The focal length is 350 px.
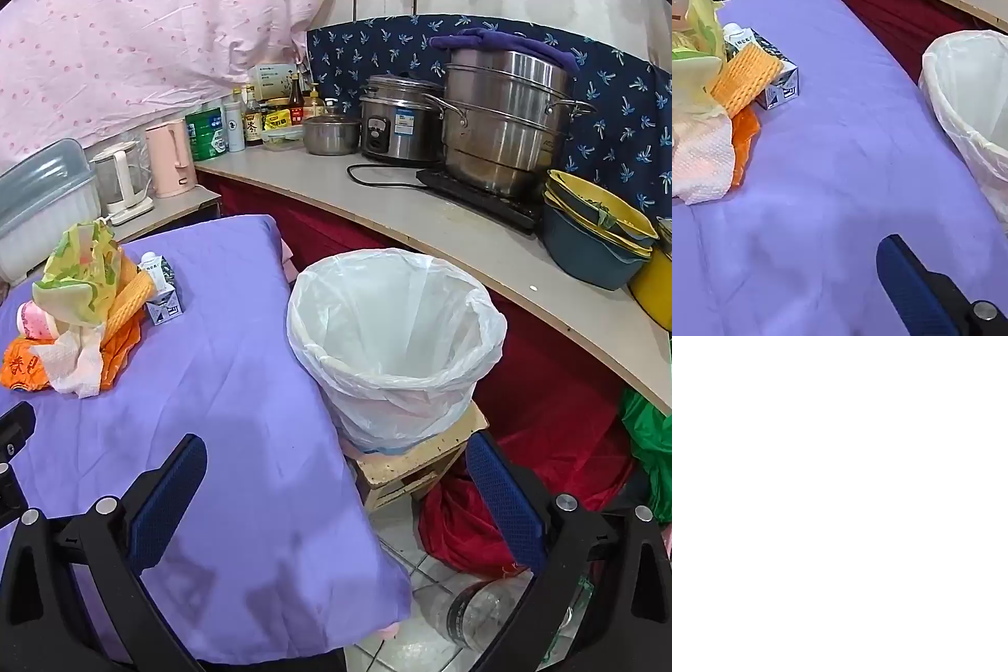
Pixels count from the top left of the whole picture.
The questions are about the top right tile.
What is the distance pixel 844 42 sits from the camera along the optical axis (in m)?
0.47

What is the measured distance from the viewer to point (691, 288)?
253 mm

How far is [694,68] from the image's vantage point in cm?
25.0

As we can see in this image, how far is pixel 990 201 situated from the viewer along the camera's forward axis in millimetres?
376

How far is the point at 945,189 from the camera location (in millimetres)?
337

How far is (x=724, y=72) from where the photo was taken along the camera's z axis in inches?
13.45

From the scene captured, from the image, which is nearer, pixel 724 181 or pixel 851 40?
pixel 724 181

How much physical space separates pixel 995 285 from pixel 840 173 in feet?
0.62

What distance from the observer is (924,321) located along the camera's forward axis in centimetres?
8.8

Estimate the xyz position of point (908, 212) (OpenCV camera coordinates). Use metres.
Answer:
(0.065, 0.041, 0.318)

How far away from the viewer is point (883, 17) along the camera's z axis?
0.71 meters

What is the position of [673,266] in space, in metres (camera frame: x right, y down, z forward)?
(-0.137, 0.088, 0.261)

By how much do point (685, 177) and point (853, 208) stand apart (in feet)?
0.52

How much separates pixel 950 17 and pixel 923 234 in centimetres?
43.4

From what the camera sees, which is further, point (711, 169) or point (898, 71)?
point (898, 71)

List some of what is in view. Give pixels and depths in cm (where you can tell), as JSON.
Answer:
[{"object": "white paper towel", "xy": [693, 162], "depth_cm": 30.0}, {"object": "small milk carton", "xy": [780, 84]}, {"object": "yellow foam net", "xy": [746, 81]}, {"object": "purple-covered table", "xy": [788, 224], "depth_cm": 30.0}]

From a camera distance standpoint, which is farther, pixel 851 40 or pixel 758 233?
pixel 851 40

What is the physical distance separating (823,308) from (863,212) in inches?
3.75
